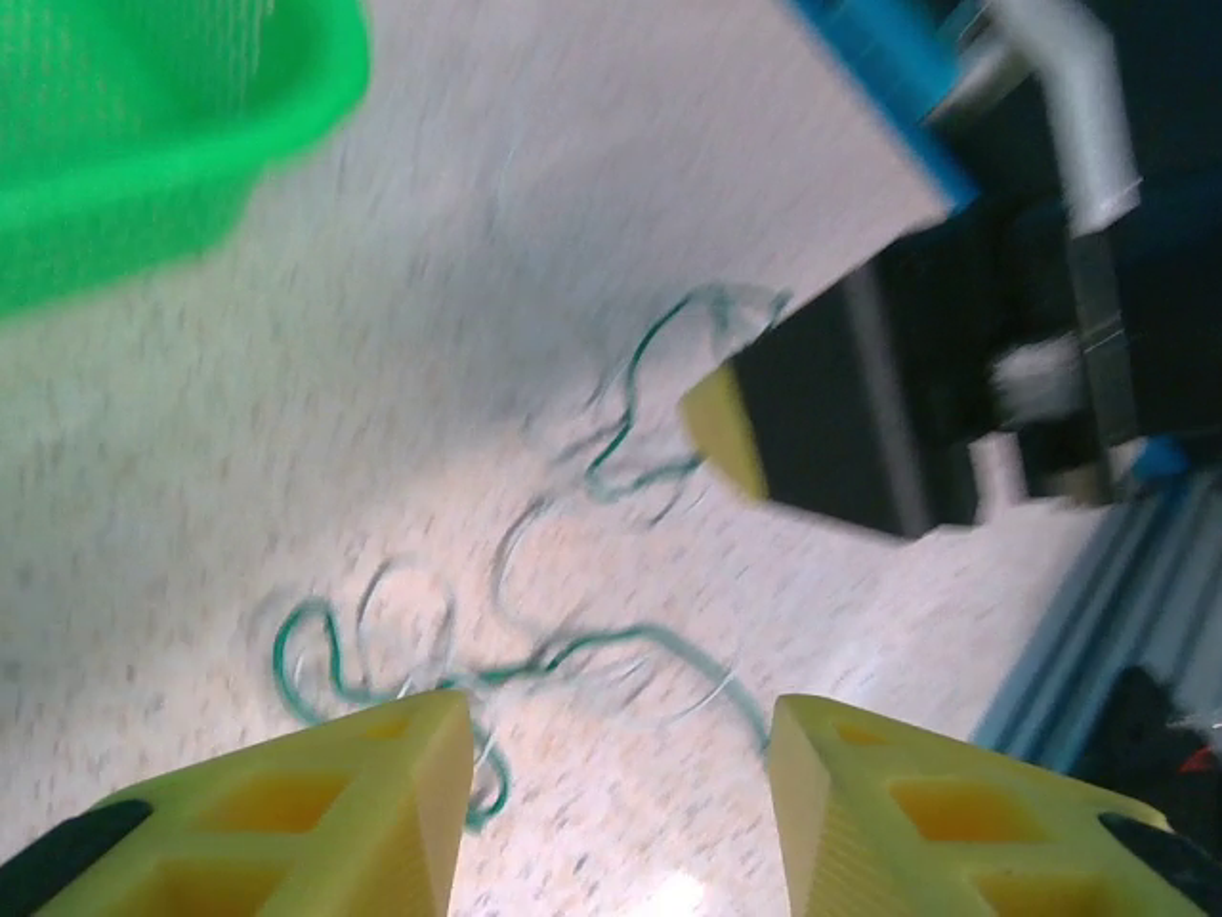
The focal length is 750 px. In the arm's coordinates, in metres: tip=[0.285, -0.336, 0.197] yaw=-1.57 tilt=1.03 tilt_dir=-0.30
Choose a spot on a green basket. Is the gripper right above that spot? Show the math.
Green basket: pixel (146, 109)
Spot straight below the gripper: (374, 797)
Gap right in the image ≈ -0.129 m
Gap up in the image ≈ 0.238 m
Image right, in the arm's axes = (cos(yaw), sin(yaw)) = (cos(-1.57), sin(-1.57)) = (0.001, -1.000)
Image up, in the arm's axes = (-sin(yaw), cos(yaw)) = (1.000, 0.001)
Move = gap right × image right + gap up × image up = -0.129 × (0.001, -1.000) + 0.238 × (1.000, 0.001) = (0.238, 0.129) m
Goal = tip + move = (0.285, -0.336) + (0.238, 0.129) = (0.523, -0.207) m
Distance to move = √(0.238² + 0.129²) = 0.271 m
Lined up (within 0.02 m)? 0.271 ≥ 0.02, so no
